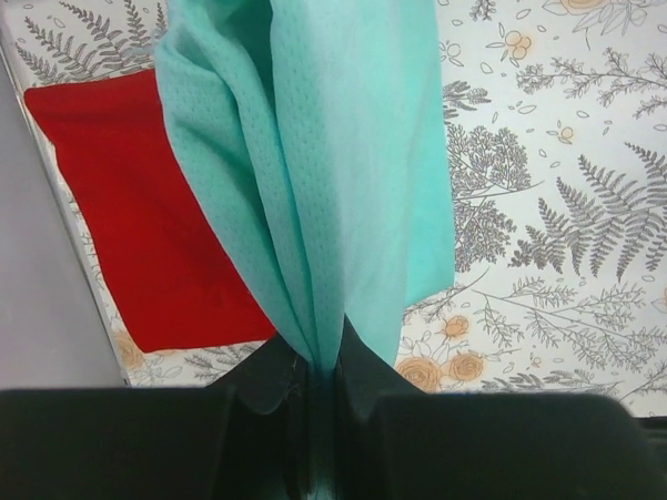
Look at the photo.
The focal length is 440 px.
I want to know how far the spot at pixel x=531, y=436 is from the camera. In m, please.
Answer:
Depth: 0.031 metres.
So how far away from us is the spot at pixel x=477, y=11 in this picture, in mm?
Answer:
274 millimetres.
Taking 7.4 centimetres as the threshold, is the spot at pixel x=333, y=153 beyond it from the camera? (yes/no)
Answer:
yes
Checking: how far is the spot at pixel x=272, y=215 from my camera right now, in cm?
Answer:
9.5 centimetres or so.
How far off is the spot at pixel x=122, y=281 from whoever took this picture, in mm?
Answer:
The camera is 325 millimetres from the spot at pixel x=122, y=281.
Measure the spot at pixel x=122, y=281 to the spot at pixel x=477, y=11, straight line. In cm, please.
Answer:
roughly 30.8 centimetres
